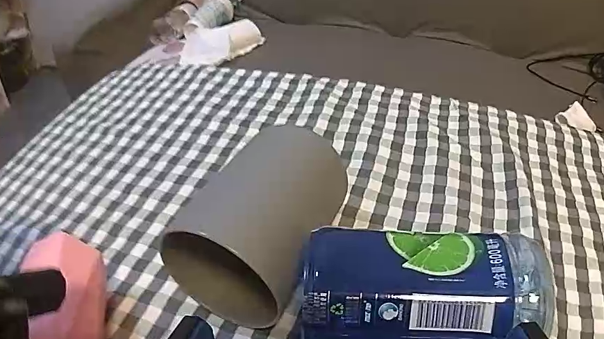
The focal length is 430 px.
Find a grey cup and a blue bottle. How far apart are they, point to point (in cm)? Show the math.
Grey cup: pixel (232, 247), depth ≈ 17.7 cm
Blue bottle: pixel (387, 297), depth ≈ 16.9 cm
Difference in the image plane ≈ 6.8 cm
Depth difference = 17.7 − 16.9 = 0.8 cm
Straight-line distance = √(difference in the image plane² + depth difference²) = √(6.8² + 0.8²) = 6.8 cm
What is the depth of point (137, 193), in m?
0.292
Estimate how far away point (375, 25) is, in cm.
105.3
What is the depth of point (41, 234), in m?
0.252
